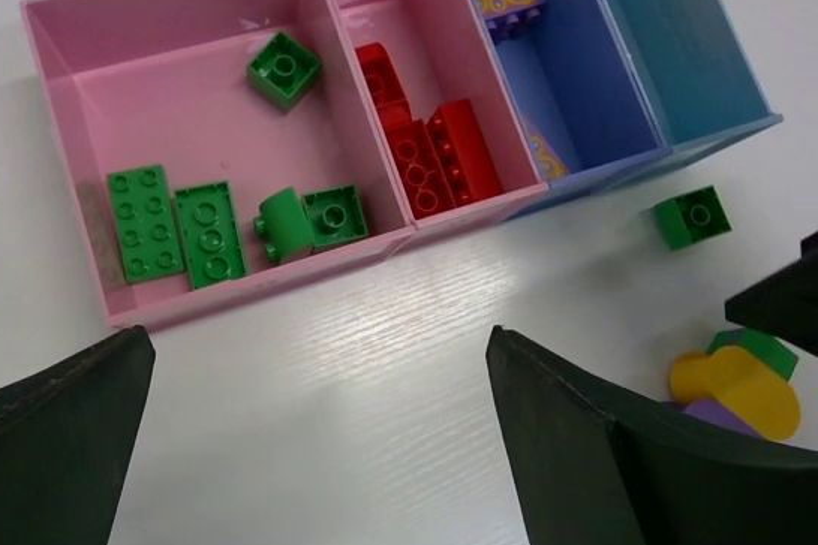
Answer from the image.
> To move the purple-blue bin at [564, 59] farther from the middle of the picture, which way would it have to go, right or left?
Right.
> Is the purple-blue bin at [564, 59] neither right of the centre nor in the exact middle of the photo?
No.
